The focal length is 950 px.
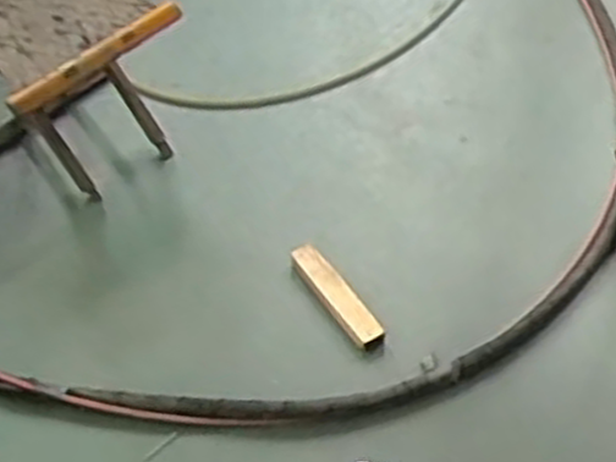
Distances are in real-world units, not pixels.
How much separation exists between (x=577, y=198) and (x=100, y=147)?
733 millimetres

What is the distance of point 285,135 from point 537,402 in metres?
0.579

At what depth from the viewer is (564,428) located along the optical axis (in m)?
1.170

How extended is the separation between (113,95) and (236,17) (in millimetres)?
257

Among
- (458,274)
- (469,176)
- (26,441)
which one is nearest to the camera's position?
(26,441)

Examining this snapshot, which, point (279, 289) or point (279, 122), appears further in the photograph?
point (279, 122)

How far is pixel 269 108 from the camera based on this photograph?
1521mm

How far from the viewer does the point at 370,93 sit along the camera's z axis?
5.077 ft

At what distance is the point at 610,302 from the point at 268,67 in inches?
26.38

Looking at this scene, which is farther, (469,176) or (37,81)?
(469,176)

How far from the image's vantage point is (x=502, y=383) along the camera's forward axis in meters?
1.197

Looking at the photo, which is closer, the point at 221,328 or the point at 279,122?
the point at 221,328

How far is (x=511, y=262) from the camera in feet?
4.309

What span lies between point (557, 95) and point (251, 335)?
659 millimetres

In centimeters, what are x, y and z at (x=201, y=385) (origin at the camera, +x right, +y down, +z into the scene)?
(-13.3, 19.3, 119.6)

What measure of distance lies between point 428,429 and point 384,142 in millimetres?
498

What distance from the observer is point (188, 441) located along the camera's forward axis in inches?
45.98

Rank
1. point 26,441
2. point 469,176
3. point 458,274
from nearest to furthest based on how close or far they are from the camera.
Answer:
point 26,441
point 458,274
point 469,176

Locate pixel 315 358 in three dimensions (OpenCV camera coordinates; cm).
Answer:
(1.0, 16.4, 122.1)

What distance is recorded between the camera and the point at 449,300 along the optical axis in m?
1.279

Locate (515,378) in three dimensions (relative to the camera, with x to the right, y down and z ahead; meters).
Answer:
(0.264, 0.188, 1.203)

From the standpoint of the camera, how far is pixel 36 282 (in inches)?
52.37

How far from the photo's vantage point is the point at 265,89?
154.3cm
